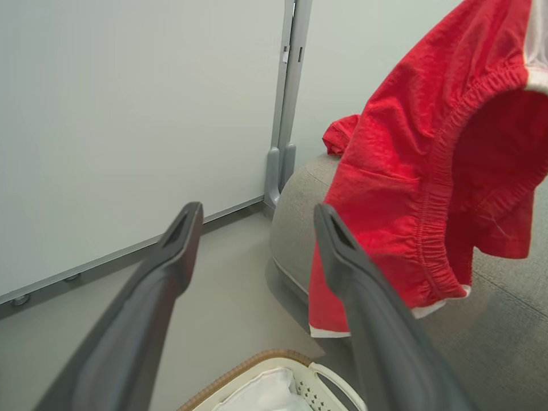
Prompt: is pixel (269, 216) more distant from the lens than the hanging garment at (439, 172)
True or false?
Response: true

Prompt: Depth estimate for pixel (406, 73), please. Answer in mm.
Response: Approximately 196 millimeters.

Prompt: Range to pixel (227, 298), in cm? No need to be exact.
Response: Depth: 65 centimeters.

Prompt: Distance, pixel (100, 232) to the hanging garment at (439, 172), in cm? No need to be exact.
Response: 62 centimeters

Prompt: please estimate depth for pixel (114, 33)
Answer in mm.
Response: Around 413 millimeters.

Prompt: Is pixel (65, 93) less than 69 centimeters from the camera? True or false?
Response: true

